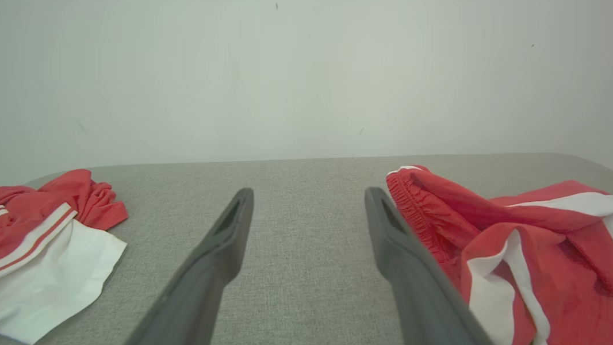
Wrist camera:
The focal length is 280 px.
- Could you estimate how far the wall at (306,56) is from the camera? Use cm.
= 57.0
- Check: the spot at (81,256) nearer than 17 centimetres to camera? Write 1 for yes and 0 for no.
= 0
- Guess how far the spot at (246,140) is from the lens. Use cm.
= 62.3
